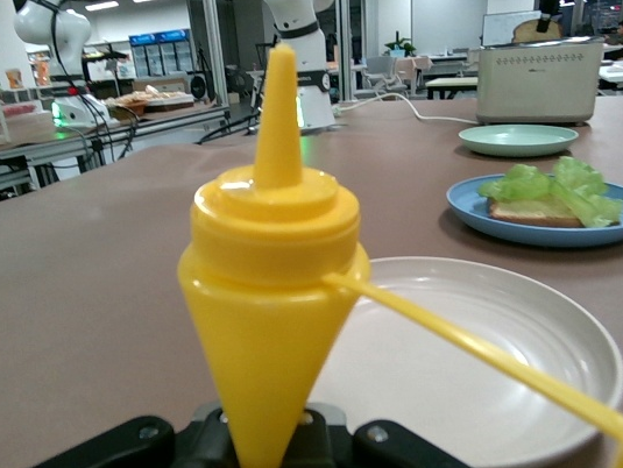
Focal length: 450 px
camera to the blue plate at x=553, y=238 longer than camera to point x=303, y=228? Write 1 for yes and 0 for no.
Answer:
1
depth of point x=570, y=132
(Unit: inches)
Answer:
31.8 in.
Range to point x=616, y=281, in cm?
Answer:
35.5 cm.
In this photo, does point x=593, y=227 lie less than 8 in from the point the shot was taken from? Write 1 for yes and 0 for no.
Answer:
0
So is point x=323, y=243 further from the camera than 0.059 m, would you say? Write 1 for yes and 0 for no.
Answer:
1
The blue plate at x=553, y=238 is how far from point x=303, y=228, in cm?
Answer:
38.2 cm.
